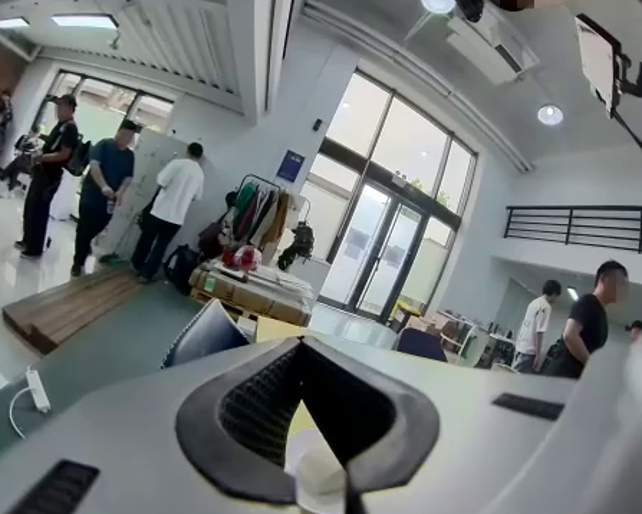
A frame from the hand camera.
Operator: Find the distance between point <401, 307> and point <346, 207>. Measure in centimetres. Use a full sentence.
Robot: Between point <401, 307> and point <346, 207>, the distance is 223 centimetres.
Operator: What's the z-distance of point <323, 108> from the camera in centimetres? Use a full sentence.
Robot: Point <323, 108> appears at a camera distance of 312 centimetres.
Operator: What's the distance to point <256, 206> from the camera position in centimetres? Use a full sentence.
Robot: The scene depth at point <256, 206> is 261 centimetres.
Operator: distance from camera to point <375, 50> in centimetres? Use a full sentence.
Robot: The depth of point <375, 50> is 286 centimetres.
